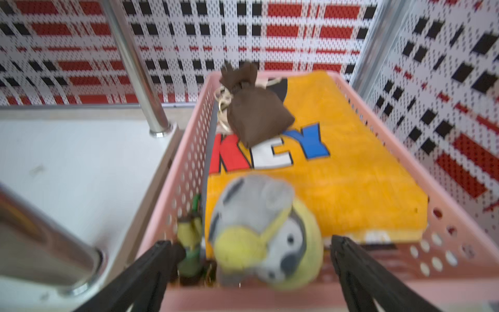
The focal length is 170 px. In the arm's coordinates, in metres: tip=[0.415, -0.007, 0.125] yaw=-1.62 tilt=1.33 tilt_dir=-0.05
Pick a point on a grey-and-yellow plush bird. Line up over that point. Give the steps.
Grey-and-yellow plush bird: pixel (270, 232)
Spot straight below the gripper: (251, 256)
Gap right in the picture ≈ 0.011 m
Gap up in the picture ≈ 0.010 m
Picture right, in the arm's axes = (cos(yaw), sin(yaw)) = (cos(-1.62), sin(-1.62)) = (-0.049, -0.999)
Picture up, in the arm's axes = (-sin(yaw), cos(yaw)) = (0.999, -0.049)
Move = gap right × picture right + gap up × picture up = 0.011 × (-0.049, -0.999) + 0.010 × (0.999, -0.049) = (0.009, -0.011) m
Target = tip + move = (0.415, -0.007) + (0.009, -0.011) = (0.424, -0.018) m
Length of the move = √(0.009² + (-0.011)²) = 0.014 m
Already lined up (within 0.02 m)? 0.014 < 0.02, so yes
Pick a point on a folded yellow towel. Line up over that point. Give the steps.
Folded yellow towel: pixel (337, 167)
Spot straight below the gripper: (251, 256)
Gap right in the picture ≈ 0.090 m
Gap up in the picture ≈ 0.092 m
Picture right, in the arm's axes = (cos(yaw), sin(yaw)) = (cos(-1.62), sin(-1.62)) = (-0.049, -0.999)
Picture up, in the arm's axes = (-sin(yaw), cos(yaw)) = (0.999, -0.049)
Move = gap right × picture right + gap up × picture up = 0.090 × (-0.049, -0.999) + 0.092 × (0.999, -0.049) = (0.087, -0.094) m
Target = tip + move = (0.415, -0.007) + (0.087, -0.094) = (0.502, -0.101) m
Length of the move = √(0.087² + (-0.094)²) = 0.128 m
Already lined up (within 0.02 m)? 0.128 ≥ 0.02, so no
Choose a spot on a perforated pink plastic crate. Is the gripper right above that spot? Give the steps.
Perforated pink plastic crate: pixel (188, 151)
Spot straight below the gripper: (251, 256)
Gap right in the picture ≈ -0.075 m
Gap up in the picture ≈ 0.119 m
Picture right, in the arm's axes = (cos(yaw), sin(yaw)) = (cos(-1.62), sin(-1.62)) = (-0.049, -0.999)
Picture up, in the arm's axes = (-sin(yaw), cos(yaw)) = (0.999, -0.049)
Move = gap right × picture right + gap up × picture up = -0.075 × (-0.049, -0.999) + 0.119 × (0.999, -0.049) = (0.123, 0.069) m
Target = tip + move = (0.415, -0.007) + (0.123, 0.069) = (0.538, 0.062) m
Length of the move = √(0.123² + 0.069²) = 0.141 m
Lined up (within 0.02 m)? 0.141 ≥ 0.02, so no
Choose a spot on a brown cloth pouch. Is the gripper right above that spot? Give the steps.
Brown cloth pouch: pixel (256, 113)
Spot straight below the gripper: (251, 256)
Gap right in the picture ≈ 0.006 m
Gap up in the picture ≈ 0.150 m
Picture right, in the arm's axes = (cos(yaw), sin(yaw)) = (cos(-1.62), sin(-1.62)) = (-0.049, -0.999)
Picture up, in the arm's axes = (-sin(yaw), cos(yaw)) = (0.999, -0.049)
Move = gap right × picture right + gap up × picture up = 0.006 × (-0.049, -0.999) + 0.150 × (0.999, -0.049) = (0.150, -0.013) m
Target = tip + move = (0.415, -0.007) + (0.150, -0.013) = (0.565, -0.020) m
Length of the move = √(0.150² + (-0.013)²) = 0.151 m
Lined up (within 0.02 m)? 0.151 ≥ 0.02, so no
